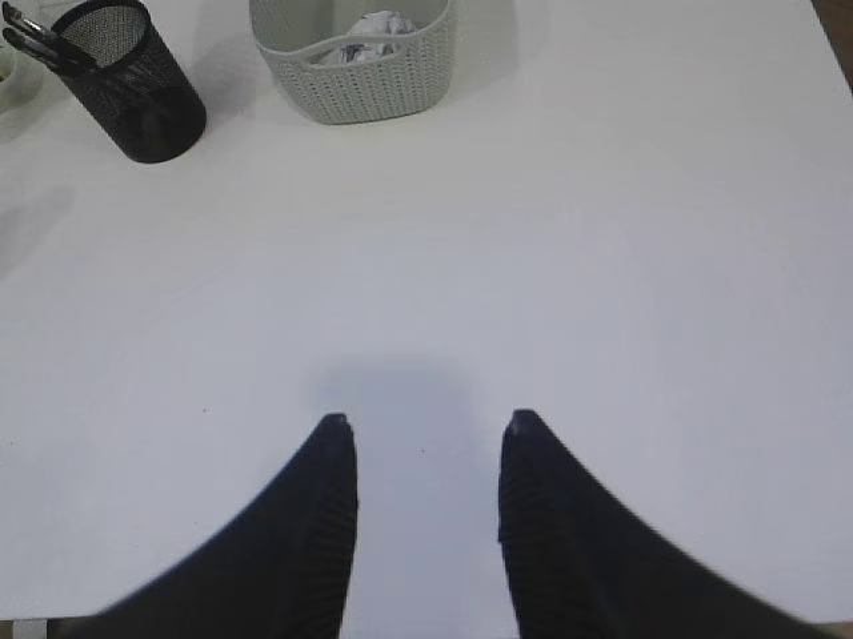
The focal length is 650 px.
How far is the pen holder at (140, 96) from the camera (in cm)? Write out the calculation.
Actual size ≈ 7.5 cm
Edges: (84, 106), (170, 55)
Apparent size = √((170 - 84)² + (106 - 55)²) = 100 px
Distance = focal length × actual size / apparent size = 650 × 7.5 / 100 = 48.8 cm
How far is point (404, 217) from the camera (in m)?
0.495
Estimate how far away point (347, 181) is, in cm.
51.8
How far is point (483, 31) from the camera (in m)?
0.567
